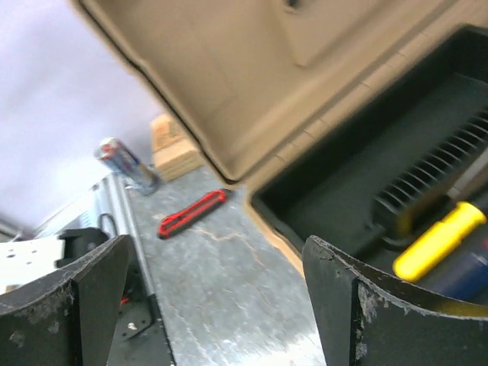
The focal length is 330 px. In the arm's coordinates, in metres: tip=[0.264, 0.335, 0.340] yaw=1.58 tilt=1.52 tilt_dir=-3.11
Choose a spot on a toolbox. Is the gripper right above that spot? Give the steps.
Toolbox: at (313, 103)
Spot straight below the gripper: (334, 364)
Gap right in the picture ≈ 0.058 m (measured in the arm's xy plane; from this camera angle, the point appears left of the landing spot)
Gap up in the picture ≈ 0.218 m
Picture right, in the arm's axes = (cos(yaw), sin(yaw)) = (cos(1.58), sin(1.58)) = (-0.009, 1.000)
Picture up, in the arm's axes = (-sin(yaw), cos(yaw)) = (-1.000, -0.009)
Move = gap right × picture right + gap up × picture up = 0.058 × (-0.009, 1.000) + 0.218 × (-1.000, -0.009) = (-0.219, 0.056) m
Target = tip + move = (0.264, 0.335) + (-0.219, 0.056) = (0.045, 0.391) m
Distance to move = √((-0.219)² + 0.056²) = 0.226 m
Lined up (within 0.02 m)? 0.226 ≥ 0.02, so no
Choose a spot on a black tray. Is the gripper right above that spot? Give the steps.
Black tray: at (320, 197)
Spot straight below the gripper: (334, 364)
Gap right in the picture ≈ 0.037 m (measured in the arm's xy plane; from this camera angle, the point appears left of the landing spot)
Gap up in the picture ≈ 0.139 m
Picture right, in the arm's axes = (cos(yaw), sin(yaw)) = (cos(1.58), sin(1.58)) = (-0.009, 1.000)
Picture up, in the arm's axes = (-sin(yaw), cos(yaw)) = (-1.000, -0.009)
Move = gap right × picture right + gap up × picture up = 0.037 × (-0.009, 1.000) + 0.139 × (-1.000, -0.009) = (-0.139, 0.036) m
Target = tip + move = (0.264, 0.335) + (-0.139, 0.036) = (0.125, 0.371) m
Distance to move = √((-0.139)² + 0.036²) = 0.144 m
Lined up (within 0.02 m)? 0.144 ≥ 0.02, so no
